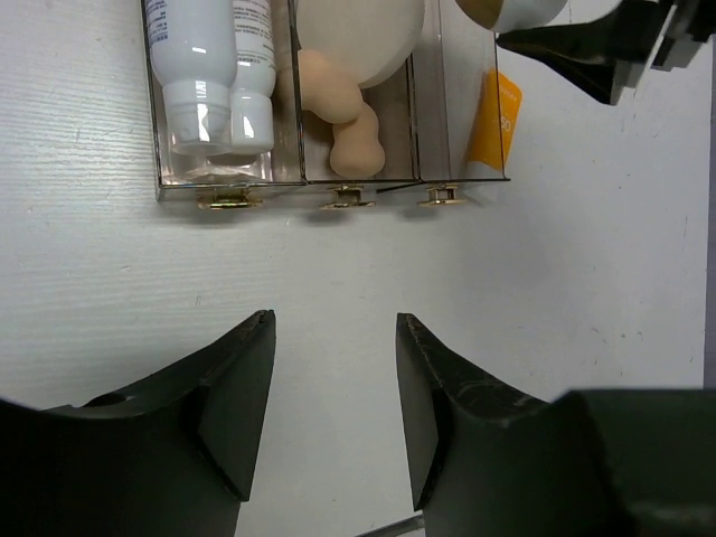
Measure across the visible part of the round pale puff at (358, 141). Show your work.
Actual size ≈ 3.0 cm
Edges: (335, 141), (378, 141)
Size in pixels = 378 - 335 = 43 px
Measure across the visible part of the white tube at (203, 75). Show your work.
Actual size ≈ 3.9 cm
Edges: (157, 79), (235, 73)
Size in pixels = √((235 - 157)² + (79 - 73)²) = 78 px
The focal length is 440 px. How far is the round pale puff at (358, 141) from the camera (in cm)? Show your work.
Depth = focal length · actual size / size in pixels = 440 · 3.0 / 43 = 30.7 cm
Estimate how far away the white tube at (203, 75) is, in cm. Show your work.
Depth = focal length · actual size / size in pixels = 440 · 3.9 / 78 = 22.0 cm
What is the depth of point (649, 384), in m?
0.531
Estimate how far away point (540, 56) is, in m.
0.257
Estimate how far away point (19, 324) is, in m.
0.249
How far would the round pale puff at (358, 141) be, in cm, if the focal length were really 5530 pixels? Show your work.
Depth = focal length · actual size / size in pixels = 5530 · 3.0 / 43 = 385.8 cm
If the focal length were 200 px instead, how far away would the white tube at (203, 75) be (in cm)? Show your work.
Depth = focal length · actual size / size in pixels = 200 · 3.9 / 78 = 10.0 cm
